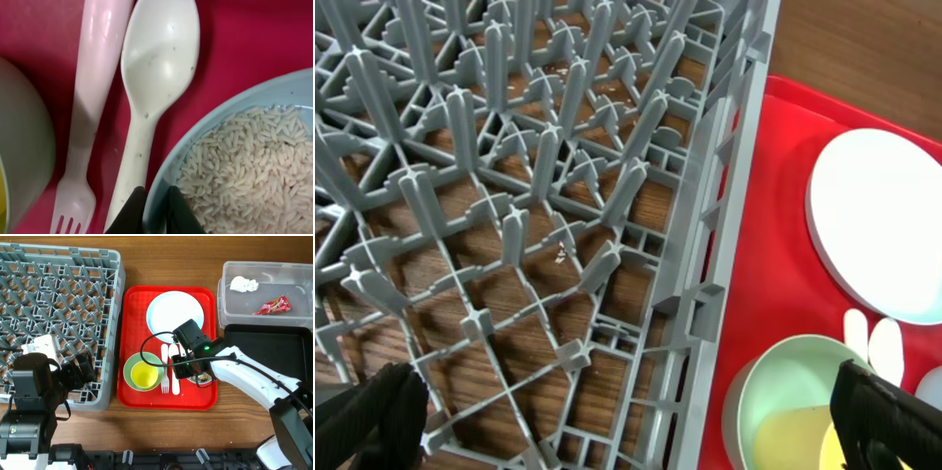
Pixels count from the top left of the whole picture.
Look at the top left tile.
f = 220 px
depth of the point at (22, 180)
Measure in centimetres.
roughly 9.2cm

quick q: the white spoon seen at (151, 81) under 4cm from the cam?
no

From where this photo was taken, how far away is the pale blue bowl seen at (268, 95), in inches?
roughly 3.6in

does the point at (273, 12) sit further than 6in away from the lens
no

